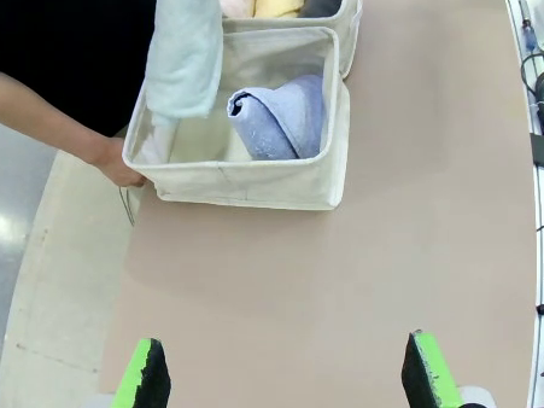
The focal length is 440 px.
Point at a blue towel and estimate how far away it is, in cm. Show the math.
Position in the image: (278, 122)
Opposite edges: (275, 90), (278, 159)
Size in pixels = sqrt((278 - 275)^2 + (159 - 90)^2) = 69 px
Physical size ≈ 8.4 cm
Distance = focal length * physical size / size in pixels = 440 * 8.4 / 69 = 53.6 cm
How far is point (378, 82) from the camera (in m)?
0.67
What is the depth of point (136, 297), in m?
0.61
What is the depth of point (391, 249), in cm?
57.7
